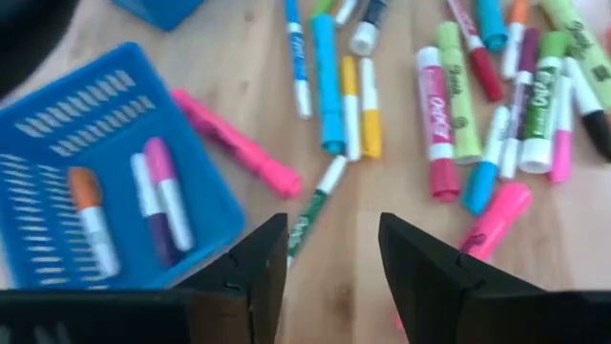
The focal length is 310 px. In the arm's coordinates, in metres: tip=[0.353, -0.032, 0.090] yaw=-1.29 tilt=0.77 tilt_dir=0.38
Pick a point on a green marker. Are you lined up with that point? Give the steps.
Green marker: pixel (310, 206)
Going straight down, the gripper lands at: (338, 266)
Error right in the picture: about -0.017 m
Error up in the picture: about 0.038 m
Picture right, in the arm's axes = (cos(yaw), sin(yaw)) = (cos(-1.29), sin(-1.29)) = (0.277, -0.961)
Picture up, in the arm's axes = (-sin(yaw), cos(yaw)) = (0.961, 0.277)
Move = error right * picture right + error up * picture up = -0.017 * (0.277, -0.961) + 0.038 * (0.961, 0.277) = (0.032, 0.027) m
Goal = tip + move = (0.353, -0.032) + (0.032, 0.027) = (0.385, -0.005) m
Distance to move = sqrt(0.032^2 + 0.027^2) = 0.042 m
Lined up (within 0.02 m)? 0.042 >= 0.02, so no
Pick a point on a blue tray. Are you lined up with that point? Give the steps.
Blue tray: pixel (105, 182)
Going straight down, the gripper lands at: (338, 266)
Error right in the picture: about -0.170 m
Error up in the picture: about 0.060 m
Picture right, in the arm's axes = (cos(yaw), sin(yaw)) = (cos(-1.29), sin(-1.29)) = (0.277, -0.961)
Picture up, in the arm's axes = (-sin(yaw), cos(yaw)) = (0.961, 0.277)
Move = error right * picture right + error up * picture up = -0.170 * (0.277, -0.961) + 0.060 * (0.961, 0.277) = (0.011, 0.180) m
Goal = tip + move = (0.353, -0.032) + (0.011, 0.180) = (0.364, 0.148) m
Distance to move = sqrt(0.011^2 + 0.180^2) = 0.180 m
Lined up (within 0.02 m)? 0.180 >= 0.02, so no
